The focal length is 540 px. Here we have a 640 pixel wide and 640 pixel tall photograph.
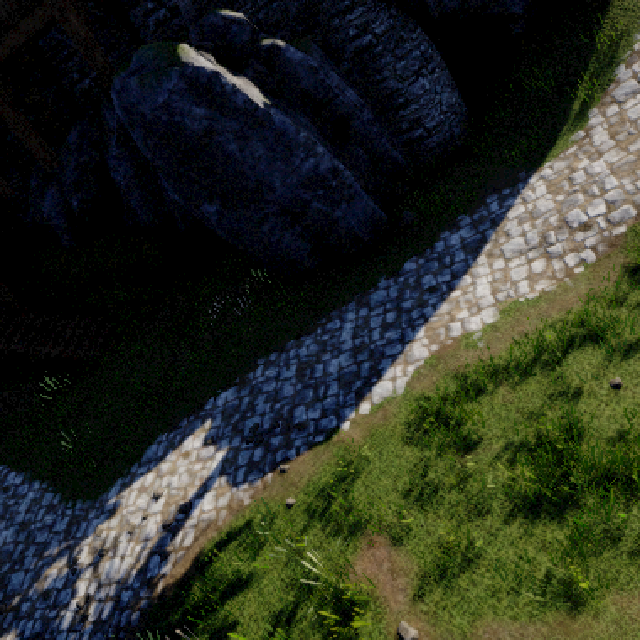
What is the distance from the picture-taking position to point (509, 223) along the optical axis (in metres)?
11.8

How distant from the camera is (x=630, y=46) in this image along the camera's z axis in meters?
12.6

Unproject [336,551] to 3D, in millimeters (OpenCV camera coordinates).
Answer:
(206, 3507, 8021)

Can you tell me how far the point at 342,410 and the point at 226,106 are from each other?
6683 millimetres

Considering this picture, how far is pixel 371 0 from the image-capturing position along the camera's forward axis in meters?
13.5

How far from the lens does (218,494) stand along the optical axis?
32.5ft

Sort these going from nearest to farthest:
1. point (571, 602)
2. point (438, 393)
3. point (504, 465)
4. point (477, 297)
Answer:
1. point (571, 602)
2. point (504, 465)
3. point (438, 393)
4. point (477, 297)

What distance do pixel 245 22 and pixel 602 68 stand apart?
7686mm

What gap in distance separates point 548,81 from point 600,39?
1.18 meters

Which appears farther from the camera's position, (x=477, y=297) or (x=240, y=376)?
(x=240, y=376)

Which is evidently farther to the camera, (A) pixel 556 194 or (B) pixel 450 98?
(B) pixel 450 98

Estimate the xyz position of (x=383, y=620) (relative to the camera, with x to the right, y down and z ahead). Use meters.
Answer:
(0.79, 3.96, 7.01)

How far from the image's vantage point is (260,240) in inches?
543

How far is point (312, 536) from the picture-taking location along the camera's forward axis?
837cm

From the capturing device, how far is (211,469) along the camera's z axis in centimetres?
1047

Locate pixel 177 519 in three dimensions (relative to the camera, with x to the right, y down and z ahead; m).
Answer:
(-2.76, 3.86, 9.86)

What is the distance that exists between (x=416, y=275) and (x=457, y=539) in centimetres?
618

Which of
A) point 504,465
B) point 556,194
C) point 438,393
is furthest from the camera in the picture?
point 556,194

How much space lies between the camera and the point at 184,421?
1200 centimetres

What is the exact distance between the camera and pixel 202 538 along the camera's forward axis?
365 inches

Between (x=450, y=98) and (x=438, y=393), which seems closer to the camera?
(x=438, y=393)

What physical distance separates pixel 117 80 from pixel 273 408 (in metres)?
8.07

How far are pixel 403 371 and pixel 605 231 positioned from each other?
4154 mm
